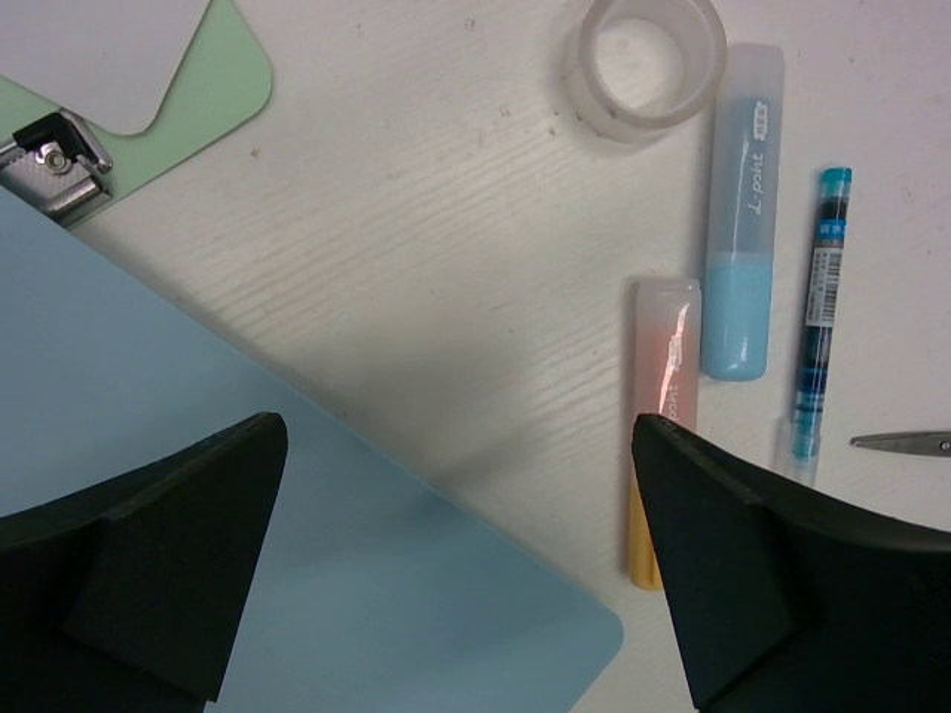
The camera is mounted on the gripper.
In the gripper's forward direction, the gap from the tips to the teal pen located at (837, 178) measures 0.108 metres.
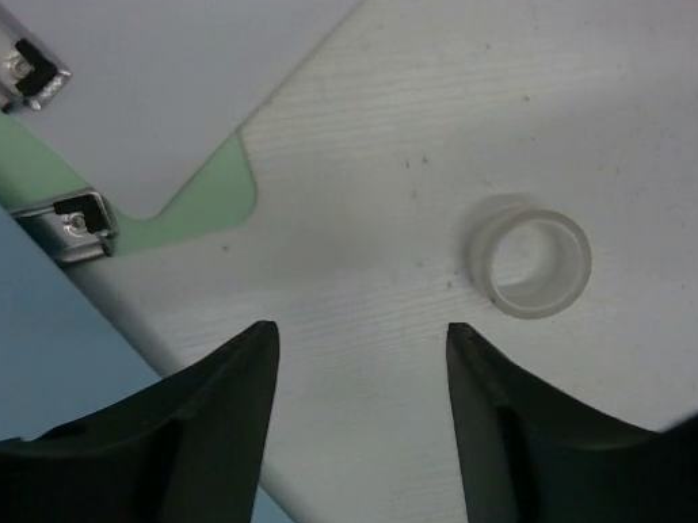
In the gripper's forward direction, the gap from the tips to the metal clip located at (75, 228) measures 0.071 metres.
